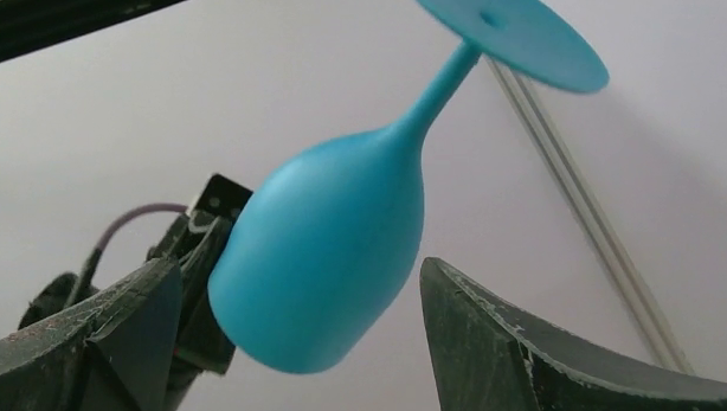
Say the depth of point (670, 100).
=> I'd say 66.9 cm.
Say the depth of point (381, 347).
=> I'd say 73.6 cm.
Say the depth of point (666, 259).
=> I'd say 78.5 cm.
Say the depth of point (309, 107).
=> I'd say 77.0 cm.
